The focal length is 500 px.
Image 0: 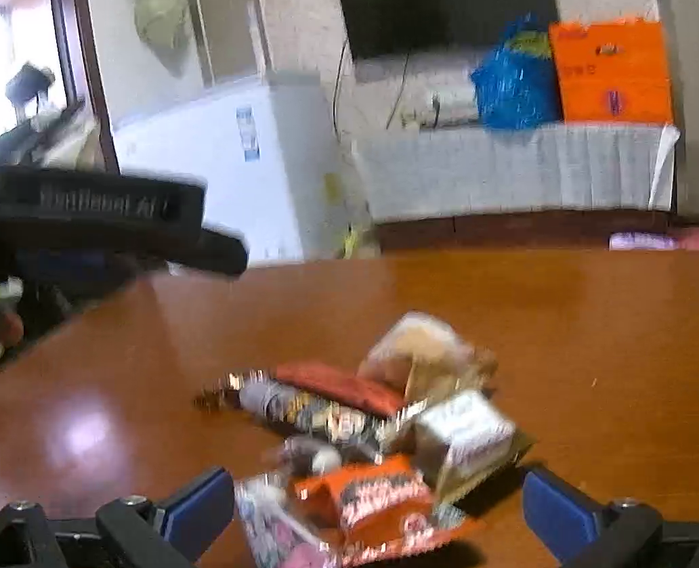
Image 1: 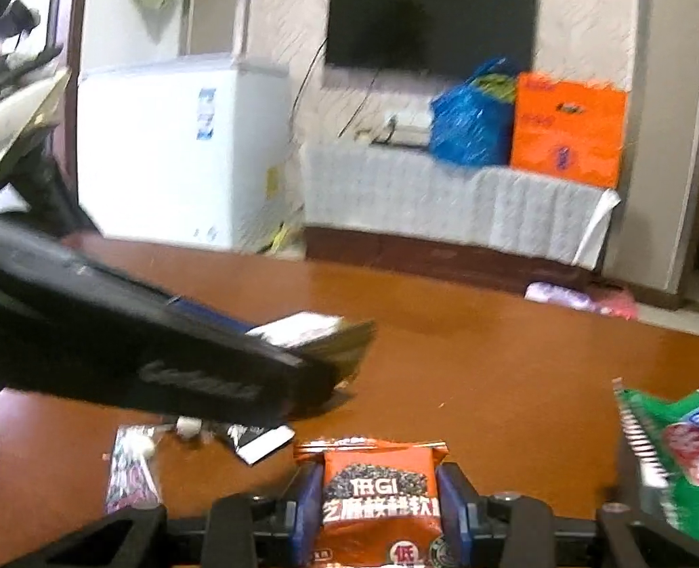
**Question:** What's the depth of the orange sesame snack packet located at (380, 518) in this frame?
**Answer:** 11.4cm

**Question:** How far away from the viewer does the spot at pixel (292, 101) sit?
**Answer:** 241.0cm

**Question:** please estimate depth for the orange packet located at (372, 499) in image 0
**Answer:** 18.6cm

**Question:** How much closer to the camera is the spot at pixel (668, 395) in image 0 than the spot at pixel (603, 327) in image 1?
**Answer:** 25.4cm

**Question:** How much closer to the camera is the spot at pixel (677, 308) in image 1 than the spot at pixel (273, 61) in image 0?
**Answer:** 35.1cm

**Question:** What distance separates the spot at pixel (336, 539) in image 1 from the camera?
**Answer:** 11.3cm

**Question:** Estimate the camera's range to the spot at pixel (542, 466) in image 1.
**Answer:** 27.3cm

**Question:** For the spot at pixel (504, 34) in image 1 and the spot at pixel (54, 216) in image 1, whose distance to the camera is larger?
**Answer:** the spot at pixel (504, 34) in image 1

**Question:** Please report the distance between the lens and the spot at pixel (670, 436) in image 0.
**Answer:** 21.2cm

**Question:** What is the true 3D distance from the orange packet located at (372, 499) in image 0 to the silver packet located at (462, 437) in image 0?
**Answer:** 4.8cm

